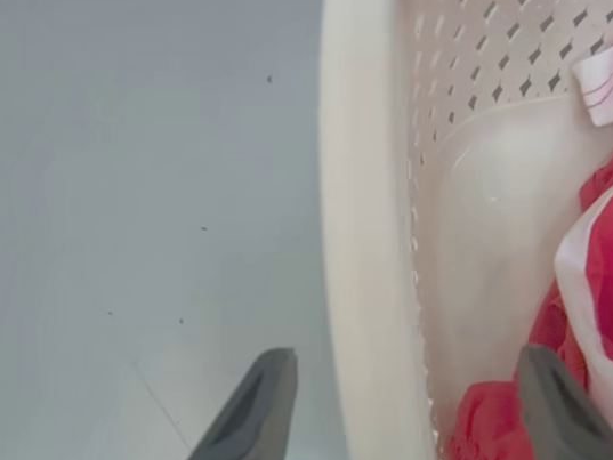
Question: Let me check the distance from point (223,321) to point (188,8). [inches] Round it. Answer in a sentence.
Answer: They're about 5 inches apart.

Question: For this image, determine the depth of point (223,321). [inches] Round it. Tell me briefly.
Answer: 9 inches from the camera.

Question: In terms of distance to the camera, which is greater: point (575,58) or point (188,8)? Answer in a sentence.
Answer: Point (188,8) lies farther out.

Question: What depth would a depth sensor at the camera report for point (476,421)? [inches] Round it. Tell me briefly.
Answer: Roughly 7 inches from the viewpoint.

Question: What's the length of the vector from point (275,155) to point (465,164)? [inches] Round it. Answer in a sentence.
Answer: It comes to 3 inches.

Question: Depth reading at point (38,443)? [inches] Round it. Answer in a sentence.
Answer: I'd estimate 9 inches.

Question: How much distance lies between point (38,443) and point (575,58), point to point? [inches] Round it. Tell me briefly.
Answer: Roughly 10 inches in a straight line.

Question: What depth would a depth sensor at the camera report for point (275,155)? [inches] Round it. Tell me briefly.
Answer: Roughly 10 inches.

